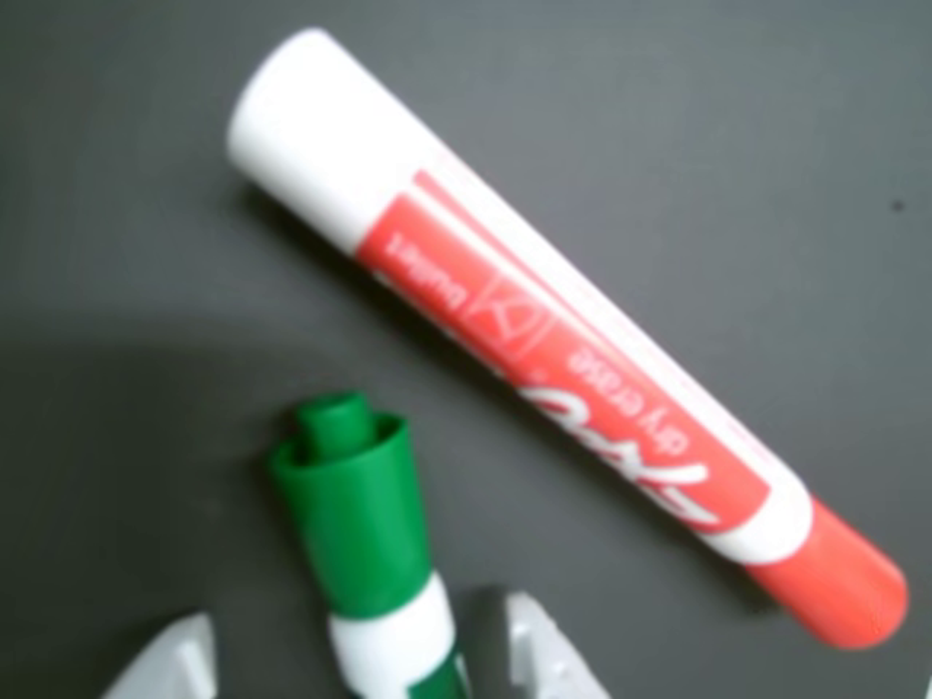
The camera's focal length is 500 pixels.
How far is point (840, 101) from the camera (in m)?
0.091
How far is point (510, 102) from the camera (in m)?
0.084
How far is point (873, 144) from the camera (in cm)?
9.3
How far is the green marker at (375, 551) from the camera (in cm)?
7.5
